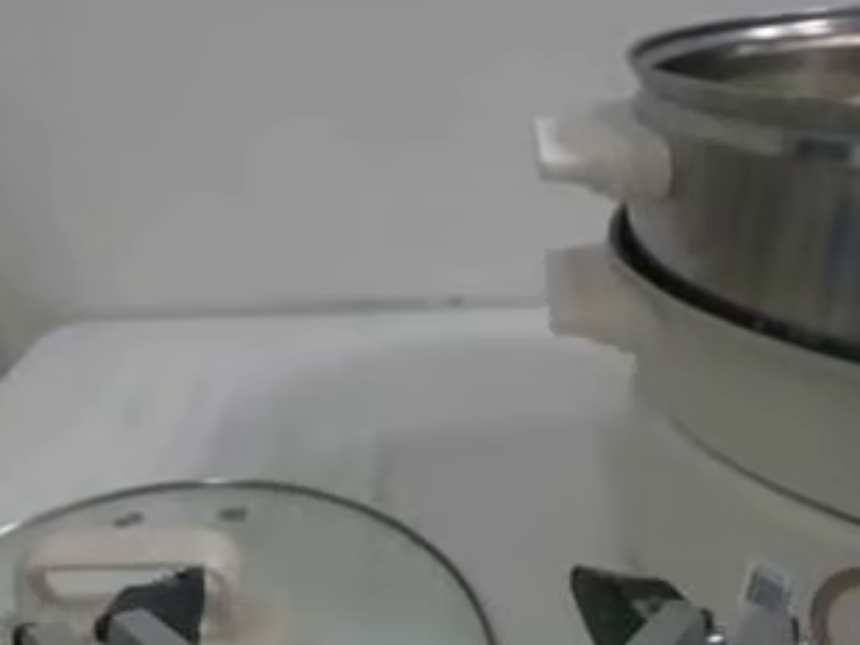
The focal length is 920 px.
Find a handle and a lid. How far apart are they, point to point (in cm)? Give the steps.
Handle: at (598, 152), depth ≈ 32.8 cm
Lid: at (339, 593), depth ≈ 41.3 cm
Difference across the image ≈ 20.1 cm
Depth difference = 41.3 − 32.8 = 8.5 cm
Total distance = √(difference across the image² + depth difference²) = √(20.1² + 8.5²) = 21.8 cm
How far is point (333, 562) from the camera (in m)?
0.43
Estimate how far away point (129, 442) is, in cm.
56.0
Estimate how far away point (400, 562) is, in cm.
42.7
